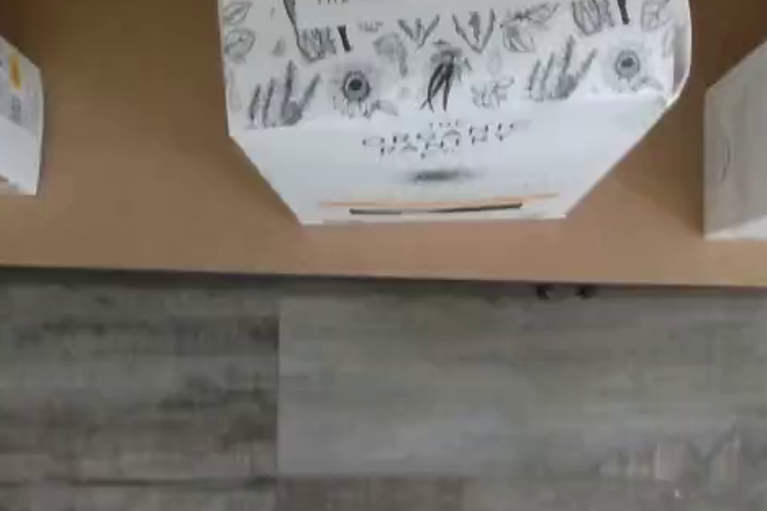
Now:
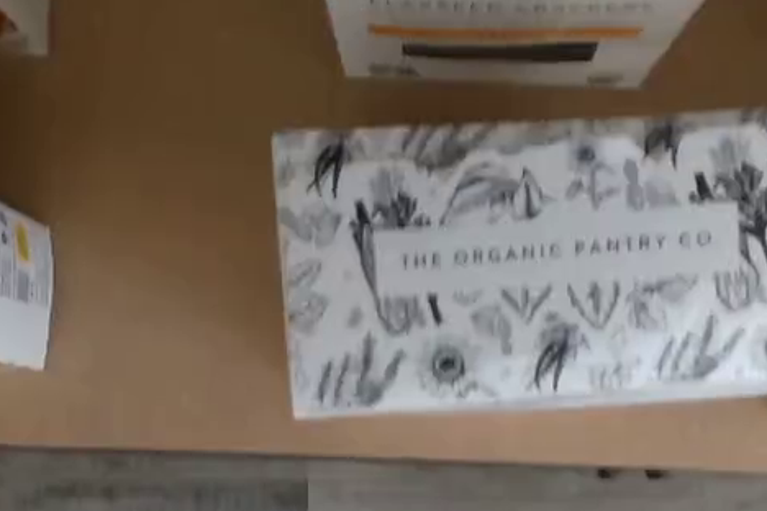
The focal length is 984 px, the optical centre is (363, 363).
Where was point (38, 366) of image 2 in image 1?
[30, 190]
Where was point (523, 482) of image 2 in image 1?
[474, 316]
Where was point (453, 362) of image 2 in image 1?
[360, 84]
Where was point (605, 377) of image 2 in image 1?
[485, 96]
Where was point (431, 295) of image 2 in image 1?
[341, 27]
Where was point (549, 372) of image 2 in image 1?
[439, 92]
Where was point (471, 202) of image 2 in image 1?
out of view
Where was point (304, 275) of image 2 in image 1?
[236, 13]
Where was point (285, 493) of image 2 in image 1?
[259, 328]
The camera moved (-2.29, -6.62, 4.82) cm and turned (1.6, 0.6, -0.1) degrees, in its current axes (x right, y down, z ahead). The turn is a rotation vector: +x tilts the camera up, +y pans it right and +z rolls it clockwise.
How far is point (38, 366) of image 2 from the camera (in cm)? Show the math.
Match in image 1: (30, 190)
Lens distortion: small
Without the rotation = (30, 190) rotated by (-1.6, -0.6, 0.1) degrees = (20, 217)
Shift in y = 217 - 366 = -149 px
Pixels from centre = 217 - 363 = -146 px
Depth = (focal length * move down - pixels from centre * move ahead) / shift = (984 * (-6.62) - (-146) * 4.82) / (-149) = (-6514.08 - (-703.72)) / (-149) = -5810.36 / (-149) = 39.0 cm
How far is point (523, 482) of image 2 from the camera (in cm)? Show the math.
Match in image 1: (474, 316)
Lens distortion: small
Without the rotation = (474, 316) rotated by (-1.6, -0.6, 0.1) degrees = (464, 344)
Shift in y = 344 - 482 = -138 px
Pixels from centre = 344 - 363 = -19 px
Depth = (focal length * move down - pixels from centre * move ahead) / shift = (984 * (-6.62) - (-19) * 4.82) / (-138) = (-6514.08 - (-91.58)) / (-138) = -6422.5 / (-138) = 46.5 cm
